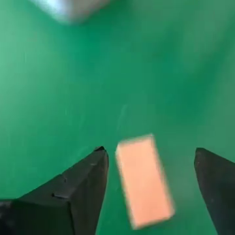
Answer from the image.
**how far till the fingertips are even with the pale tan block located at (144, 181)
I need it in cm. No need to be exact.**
about 4 cm

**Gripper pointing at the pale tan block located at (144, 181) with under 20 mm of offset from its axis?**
no

